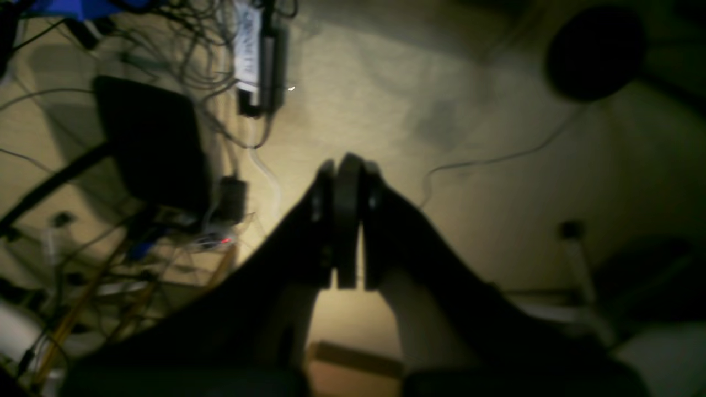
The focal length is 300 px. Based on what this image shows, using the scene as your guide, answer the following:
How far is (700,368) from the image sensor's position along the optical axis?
0.399 m
